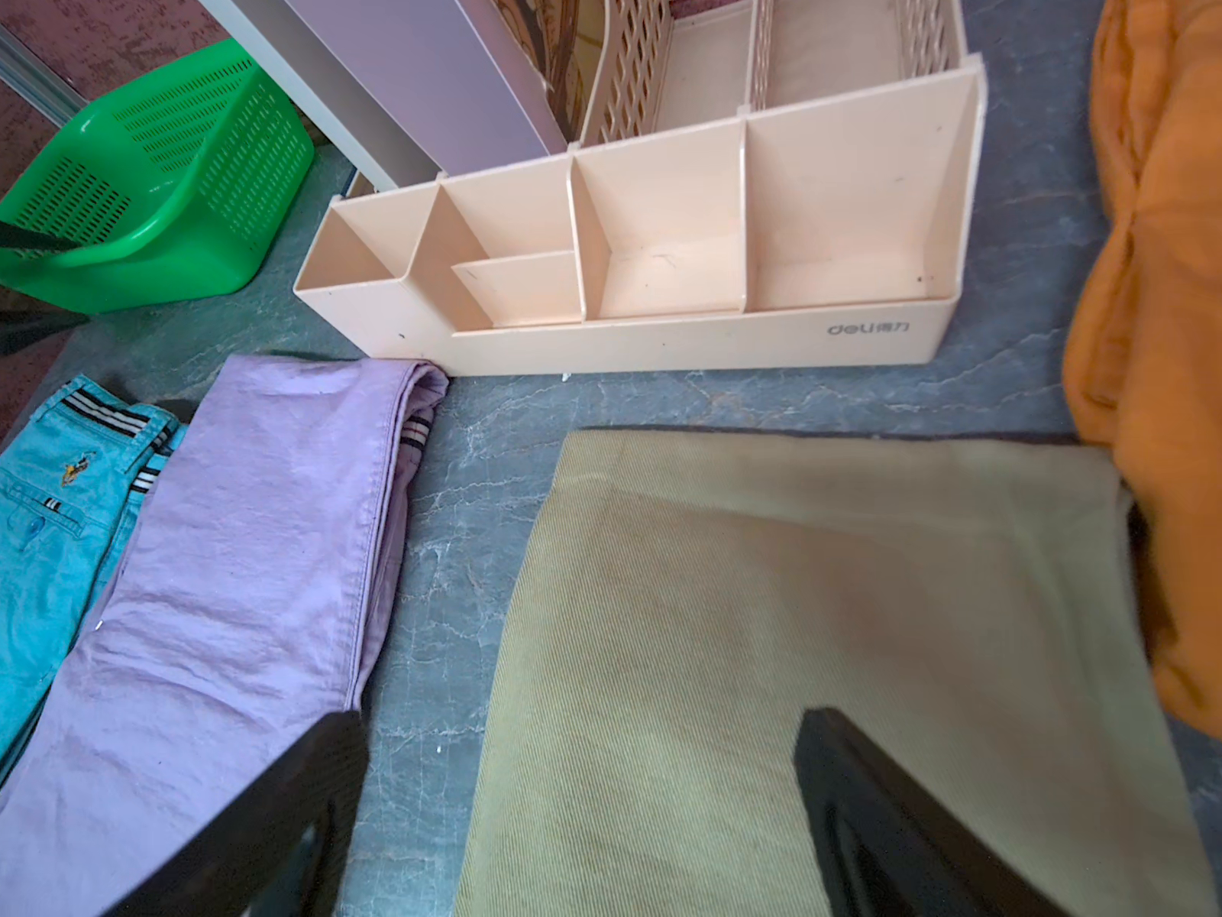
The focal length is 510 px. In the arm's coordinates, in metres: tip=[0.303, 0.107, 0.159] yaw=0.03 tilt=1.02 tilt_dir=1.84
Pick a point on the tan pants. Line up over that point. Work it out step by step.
Tan pants: pixel (800, 595)
Where the gripper would land: (691, 757)
Error right in the picture: about 0.050 m
Error up in the picture: about 0.055 m
Picture right, in the arm's axes = (cos(yaw), sin(yaw)) = (cos(0.03), sin(0.03)) = (1.000, 0.030)
Picture up, in the arm's axes = (-sin(yaw), cos(yaw)) = (-0.030, 1.000)
Move = error right * picture right + error up * picture up = 0.050 * (1.000, 0.030) + 0.055 * (-0.030, 1.000) = (0.048, 0.057) m
New position = tip + move = (0.303, 0.107) + (0.048, 0.057) = (0.351, 0.164) m
Distance to move = sqrt(0.048^2 + 0.057^2) = 0.075 m
Lined up before the move (within 0.02 m)? 0.075 >= 0.02, so no
